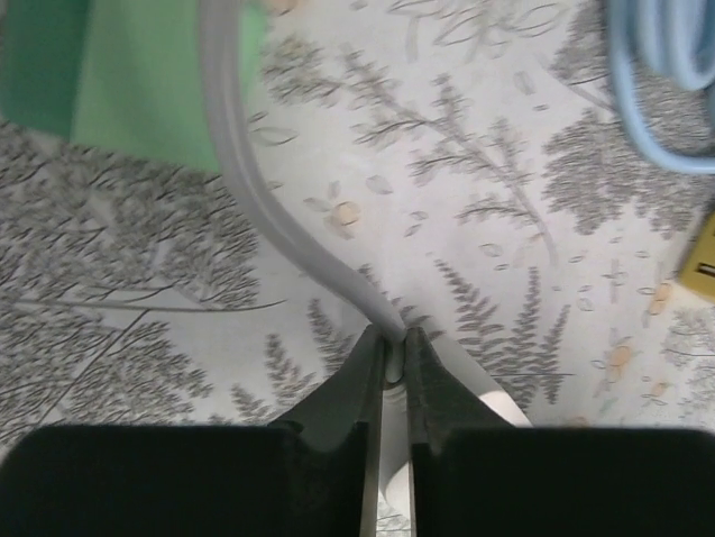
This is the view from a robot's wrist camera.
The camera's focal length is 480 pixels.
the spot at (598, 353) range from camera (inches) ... 8.4
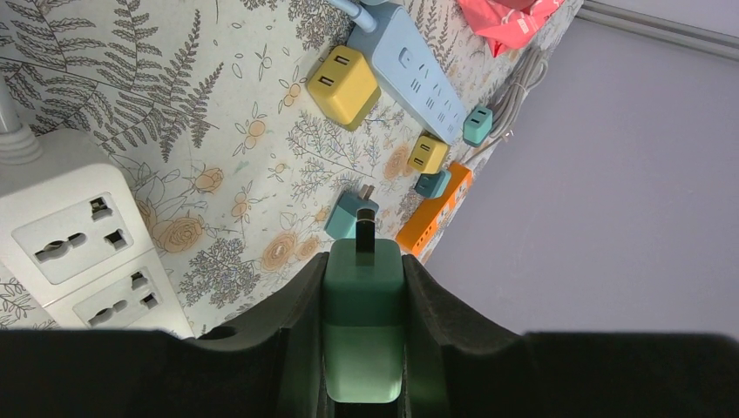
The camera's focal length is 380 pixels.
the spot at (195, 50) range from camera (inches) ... 7.2
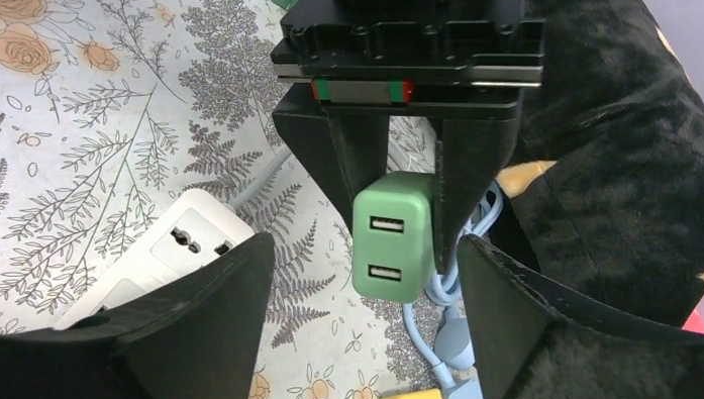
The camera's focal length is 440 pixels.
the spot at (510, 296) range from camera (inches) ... 3.6
